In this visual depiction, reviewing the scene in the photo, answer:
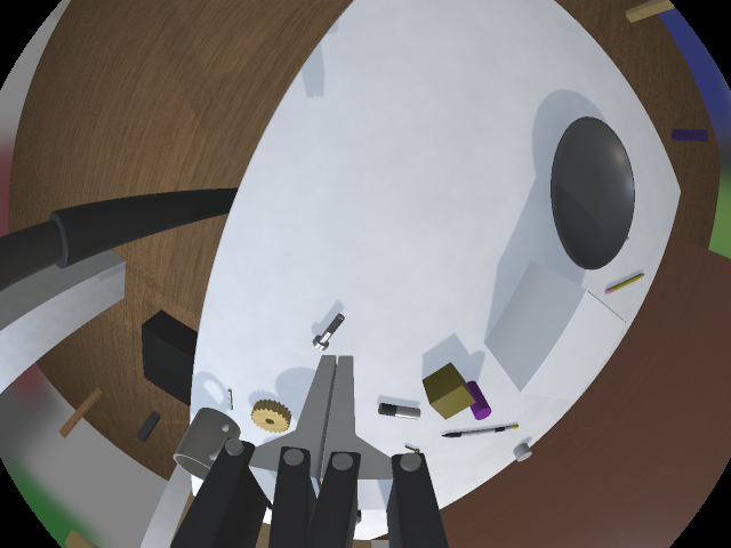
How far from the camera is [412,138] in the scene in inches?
7.29

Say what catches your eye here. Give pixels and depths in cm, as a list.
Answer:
- box (553, 335): 16.4 cm
- gear (273, 412): 25.5 cm
- bolt (321, 339): 22.9 cm
- battery (399, 411): 26.4 cm
- bowl (592, 193): 19.6 cm
- cube (448, 392): 22.5 cm

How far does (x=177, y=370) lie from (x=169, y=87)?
151.0 centimetres

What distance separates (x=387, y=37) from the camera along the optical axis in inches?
6.00

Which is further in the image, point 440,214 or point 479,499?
point 479,499

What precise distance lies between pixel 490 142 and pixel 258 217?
21.4cm

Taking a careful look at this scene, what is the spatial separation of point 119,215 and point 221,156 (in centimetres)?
80.5

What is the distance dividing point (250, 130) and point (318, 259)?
102.3cm

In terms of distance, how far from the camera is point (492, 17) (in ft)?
0.45

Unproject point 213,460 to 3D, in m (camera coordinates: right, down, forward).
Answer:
(-0.186, 0.227, 0.211)

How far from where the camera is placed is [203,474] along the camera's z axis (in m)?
0.22

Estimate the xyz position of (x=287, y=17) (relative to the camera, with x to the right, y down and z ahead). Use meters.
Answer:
(-0.364, -1.194, 0.711)

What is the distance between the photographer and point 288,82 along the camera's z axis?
2.756ft

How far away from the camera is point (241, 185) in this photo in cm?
19.2

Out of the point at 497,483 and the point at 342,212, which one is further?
the point at 497,483

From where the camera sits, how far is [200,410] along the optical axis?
273mm

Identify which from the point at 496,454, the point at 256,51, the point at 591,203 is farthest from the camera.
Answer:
the point at 256,51

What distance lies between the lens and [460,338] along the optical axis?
24.8 cm
